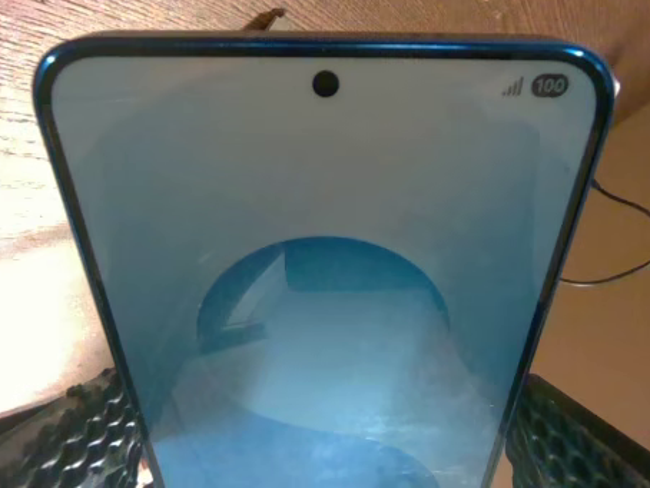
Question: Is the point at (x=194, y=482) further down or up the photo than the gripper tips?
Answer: Down.

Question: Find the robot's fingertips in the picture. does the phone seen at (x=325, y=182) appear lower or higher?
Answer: Higher.

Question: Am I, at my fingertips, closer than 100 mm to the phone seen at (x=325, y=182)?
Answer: Yes.

